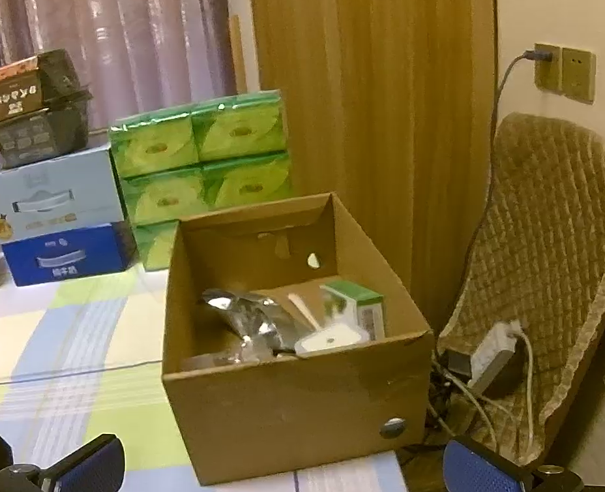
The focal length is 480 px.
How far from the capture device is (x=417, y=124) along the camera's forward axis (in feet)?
3.198

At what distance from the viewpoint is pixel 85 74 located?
154.6 cm

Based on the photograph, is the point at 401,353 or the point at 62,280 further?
the point at 62,280

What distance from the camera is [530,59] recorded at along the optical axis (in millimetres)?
767

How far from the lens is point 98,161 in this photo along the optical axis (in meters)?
0.705

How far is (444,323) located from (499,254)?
34.2 cm

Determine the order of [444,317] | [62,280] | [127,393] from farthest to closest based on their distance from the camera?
[444,317]
[62,280]
[127,393]

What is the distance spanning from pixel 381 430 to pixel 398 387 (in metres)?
0.049

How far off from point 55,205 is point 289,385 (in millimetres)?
567

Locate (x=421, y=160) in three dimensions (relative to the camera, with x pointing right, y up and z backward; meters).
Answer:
(0.252, 0.186, -1.013)

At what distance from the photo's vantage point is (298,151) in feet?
3.145

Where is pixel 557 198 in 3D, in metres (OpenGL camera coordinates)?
(0.425, 0.093, -0.741)

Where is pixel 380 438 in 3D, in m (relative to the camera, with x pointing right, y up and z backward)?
(0.070, -0.167, -0.400)

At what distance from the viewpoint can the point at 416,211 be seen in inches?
41.81

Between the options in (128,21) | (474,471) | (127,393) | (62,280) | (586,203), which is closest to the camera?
(474,471)

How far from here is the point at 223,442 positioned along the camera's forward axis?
14.59 inches

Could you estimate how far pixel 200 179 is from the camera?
2.374 ft

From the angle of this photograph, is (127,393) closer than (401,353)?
No

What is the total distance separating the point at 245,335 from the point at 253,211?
191 millimetres

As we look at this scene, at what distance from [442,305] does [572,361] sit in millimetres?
524

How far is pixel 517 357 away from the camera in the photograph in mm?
818

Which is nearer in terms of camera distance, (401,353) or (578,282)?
(401,353)

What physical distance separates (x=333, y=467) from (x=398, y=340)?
0.139 metres
